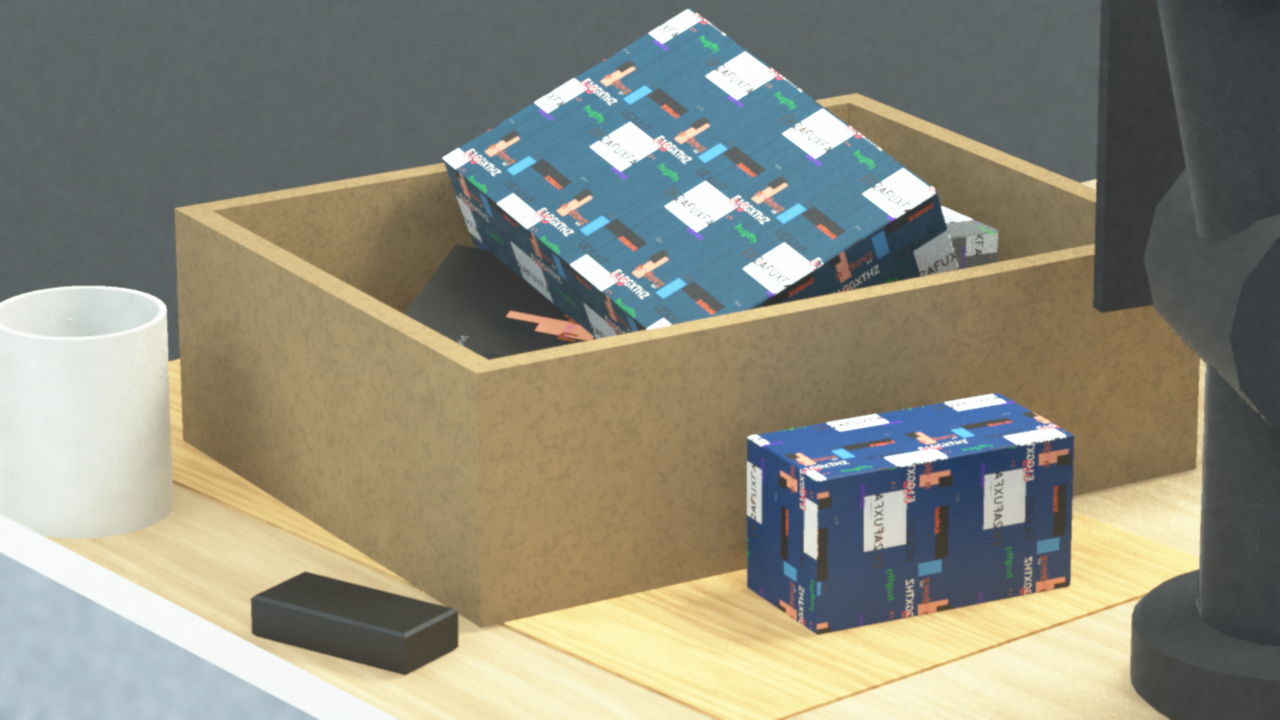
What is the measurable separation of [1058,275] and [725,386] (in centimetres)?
18.7

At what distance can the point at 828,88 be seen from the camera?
6603 mm

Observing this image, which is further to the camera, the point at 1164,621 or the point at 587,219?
the point at 587,219

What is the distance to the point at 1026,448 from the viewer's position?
223.2 cm

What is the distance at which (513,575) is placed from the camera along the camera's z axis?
87.44 inches

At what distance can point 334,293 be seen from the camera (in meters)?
2.293

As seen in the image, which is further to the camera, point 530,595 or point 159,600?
point 530,595

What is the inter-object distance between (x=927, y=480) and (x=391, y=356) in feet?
0.820

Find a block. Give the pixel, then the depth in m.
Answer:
[355, 622], 2.178 m

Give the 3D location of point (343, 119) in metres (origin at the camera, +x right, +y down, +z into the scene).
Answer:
(-0.386, -0.313, 6.468)

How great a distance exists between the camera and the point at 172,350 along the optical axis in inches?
218.75

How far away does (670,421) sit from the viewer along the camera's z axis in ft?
7.361

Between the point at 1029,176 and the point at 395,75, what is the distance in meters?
4.246

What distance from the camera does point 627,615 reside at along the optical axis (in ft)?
7.327

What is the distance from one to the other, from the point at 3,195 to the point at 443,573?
156.43 inches

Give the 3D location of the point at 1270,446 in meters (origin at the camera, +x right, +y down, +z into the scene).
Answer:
(0.264, 0.036, 2.078)

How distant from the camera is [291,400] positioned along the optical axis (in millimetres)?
2348

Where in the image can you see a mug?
(84, 412)

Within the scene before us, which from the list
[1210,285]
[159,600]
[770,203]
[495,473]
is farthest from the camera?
[770,203]
